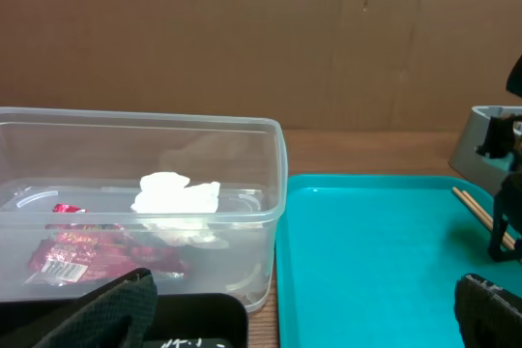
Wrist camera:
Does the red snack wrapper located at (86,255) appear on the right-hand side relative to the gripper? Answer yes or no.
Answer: No.
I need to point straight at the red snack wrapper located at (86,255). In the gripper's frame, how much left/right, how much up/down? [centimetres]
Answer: Left 16.0 cm; down 7.9 cm.
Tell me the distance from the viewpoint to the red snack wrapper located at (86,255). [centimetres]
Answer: About 22.5 cm.
